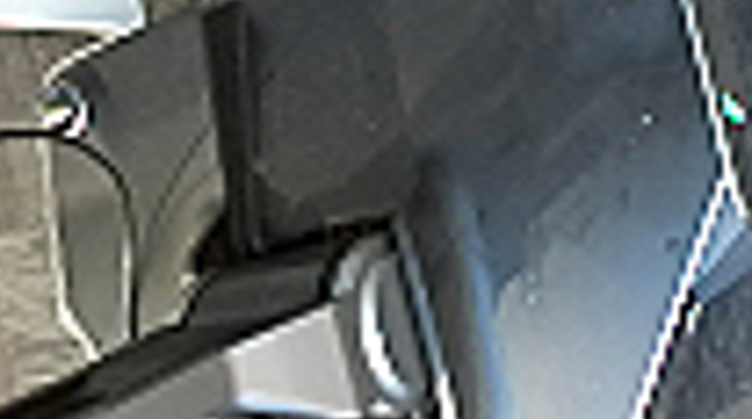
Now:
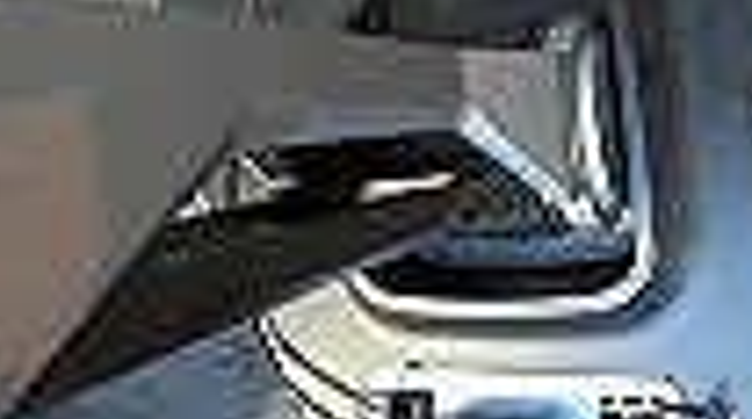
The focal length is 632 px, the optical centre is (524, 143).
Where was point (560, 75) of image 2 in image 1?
[339, 319]
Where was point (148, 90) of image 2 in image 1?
out of view
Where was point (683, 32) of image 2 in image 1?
[468, 229]
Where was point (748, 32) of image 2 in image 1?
[514, 229]
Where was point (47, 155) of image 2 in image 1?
out of view
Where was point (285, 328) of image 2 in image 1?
out of view
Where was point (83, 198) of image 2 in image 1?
out of view
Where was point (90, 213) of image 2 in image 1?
out of view
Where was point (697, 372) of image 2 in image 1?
out of view
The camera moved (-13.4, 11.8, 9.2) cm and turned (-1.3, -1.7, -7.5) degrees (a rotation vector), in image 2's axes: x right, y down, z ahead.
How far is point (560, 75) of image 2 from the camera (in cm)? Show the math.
In image 1: (339, 319)
Lens distortion: small
With the camera's turn undone = (339, 319) rotated by (1.3, 1.7, 7.5) degrees = (340, 278)
Shift in x = 340 - 560 = -220 px
Pixels from centre = 340 - 524 = -184 px
Depth = (focal length * move right - pixels from centre * move ahead) / shift = (632 * (-13.4) - (-184) * 9.2) / (-220) = (-8468.8 - (-1692.8)) / (-220) = -6776 / (-220) = 30.8 cm
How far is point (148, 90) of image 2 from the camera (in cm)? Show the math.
In image 1: out of view, so can't triangulate
Estimated depth: about 12.3 cm
